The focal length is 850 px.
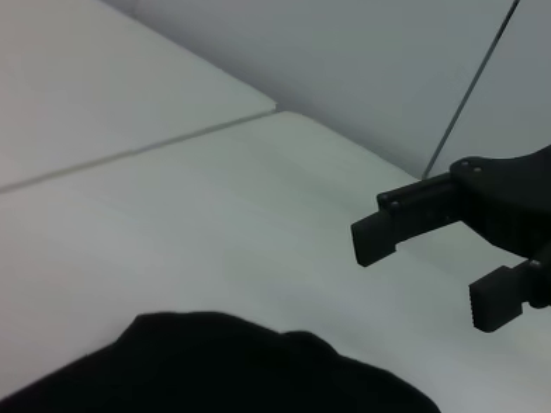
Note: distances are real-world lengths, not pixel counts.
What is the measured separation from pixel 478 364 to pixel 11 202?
31.3 cm

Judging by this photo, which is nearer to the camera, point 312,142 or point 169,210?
point 169,210

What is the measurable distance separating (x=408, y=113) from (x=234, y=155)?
0.229 m

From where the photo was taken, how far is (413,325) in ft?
1.902

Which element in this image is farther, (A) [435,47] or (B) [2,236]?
(A) [435,47]

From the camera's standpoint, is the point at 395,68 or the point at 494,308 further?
the point at 395,68

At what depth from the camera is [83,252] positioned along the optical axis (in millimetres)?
498

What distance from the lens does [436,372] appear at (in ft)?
1.763

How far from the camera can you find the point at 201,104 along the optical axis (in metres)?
0.792

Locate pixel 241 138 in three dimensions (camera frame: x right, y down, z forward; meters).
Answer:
(-0.031, -0.061, 0.759)

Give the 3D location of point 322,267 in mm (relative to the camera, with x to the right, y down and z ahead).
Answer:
(33, 43, 602)

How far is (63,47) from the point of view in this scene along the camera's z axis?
30.50 inches

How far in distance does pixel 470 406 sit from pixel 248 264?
0.539 ft

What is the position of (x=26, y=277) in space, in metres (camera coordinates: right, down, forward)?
(-0.130, 0.037, 0.455)

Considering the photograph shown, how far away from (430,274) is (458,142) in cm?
22.8

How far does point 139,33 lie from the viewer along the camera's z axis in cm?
90.2

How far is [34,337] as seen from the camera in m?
0.415

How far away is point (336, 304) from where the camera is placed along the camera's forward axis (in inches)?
22.15

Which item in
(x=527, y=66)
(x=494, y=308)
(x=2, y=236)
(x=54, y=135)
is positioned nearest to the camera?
(x=494, y=308)

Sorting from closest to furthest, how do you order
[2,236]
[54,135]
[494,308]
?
[494,308], [2,236], [54,135]

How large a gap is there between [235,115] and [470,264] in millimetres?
257

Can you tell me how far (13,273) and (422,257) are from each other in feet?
1.133

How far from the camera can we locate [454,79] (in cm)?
83.8
